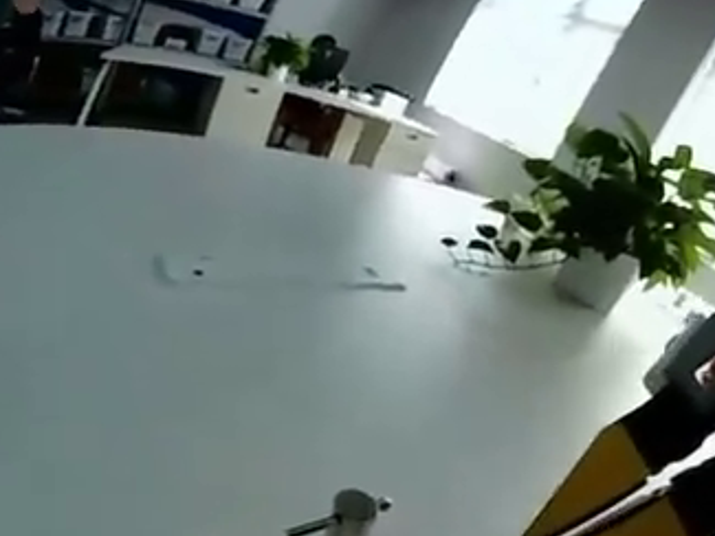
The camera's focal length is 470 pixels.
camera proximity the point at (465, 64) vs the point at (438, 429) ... the point at (438, 429)
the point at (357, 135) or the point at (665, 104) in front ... the point at (665, 104)
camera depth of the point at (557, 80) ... 3.07 meters
